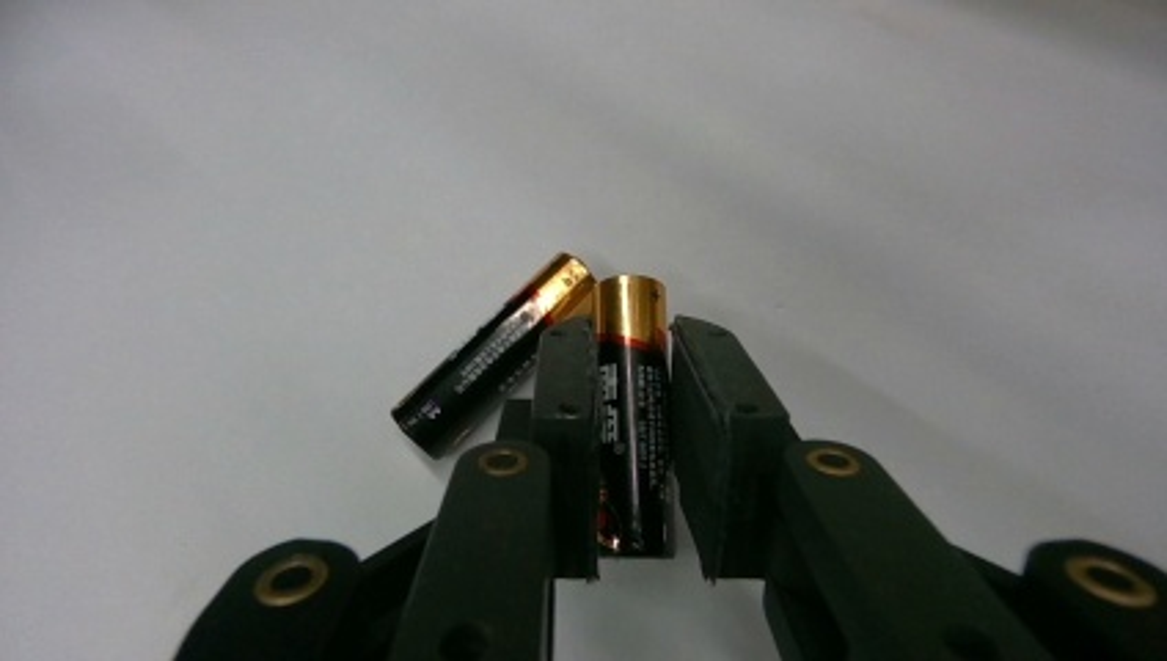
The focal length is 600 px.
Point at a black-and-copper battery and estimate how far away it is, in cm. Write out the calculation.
Pixel: (439, 411)
Endpoints: (412, 440), (586, 267)
Size in pixels = sqrt((586 - 412)**2 + (440 - 267)**2) = 245 px
True size ~ 4.9 cm
Distance = focal length * true size / size in pixels = 600 * 4.9 / 245 = 12.0 cm
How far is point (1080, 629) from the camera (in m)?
0.050
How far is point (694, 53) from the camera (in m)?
0.163
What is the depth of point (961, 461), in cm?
10.8
